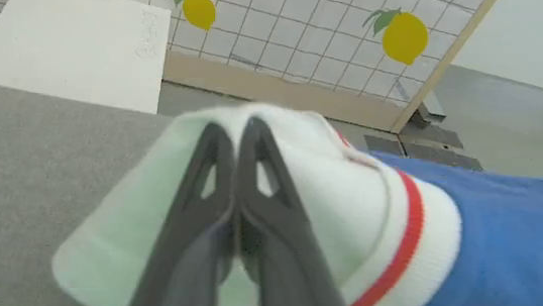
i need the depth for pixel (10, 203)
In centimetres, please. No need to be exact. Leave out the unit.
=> 20
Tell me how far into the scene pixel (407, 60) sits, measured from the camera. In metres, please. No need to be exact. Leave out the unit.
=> 0.85
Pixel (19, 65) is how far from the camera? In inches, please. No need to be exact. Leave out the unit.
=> 22
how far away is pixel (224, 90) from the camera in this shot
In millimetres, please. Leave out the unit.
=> 864
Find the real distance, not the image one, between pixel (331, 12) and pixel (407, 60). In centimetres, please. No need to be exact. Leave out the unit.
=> 17
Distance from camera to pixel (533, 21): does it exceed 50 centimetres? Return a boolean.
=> True
